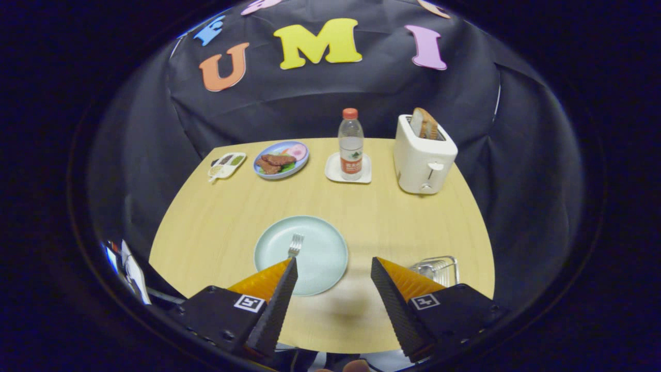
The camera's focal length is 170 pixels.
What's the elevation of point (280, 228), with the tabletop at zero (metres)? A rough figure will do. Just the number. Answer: 0.02
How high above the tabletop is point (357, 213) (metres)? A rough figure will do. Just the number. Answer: 0.00
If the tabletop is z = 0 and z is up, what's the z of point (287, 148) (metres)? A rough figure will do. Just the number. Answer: 0.02
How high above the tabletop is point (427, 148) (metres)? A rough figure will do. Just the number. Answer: 0.17
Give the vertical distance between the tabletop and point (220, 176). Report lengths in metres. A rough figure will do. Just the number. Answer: 0.02
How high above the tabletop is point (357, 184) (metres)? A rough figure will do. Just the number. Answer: 0.00
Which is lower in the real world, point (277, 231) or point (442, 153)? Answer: point (277, 231)
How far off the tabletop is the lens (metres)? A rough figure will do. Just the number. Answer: 0.36
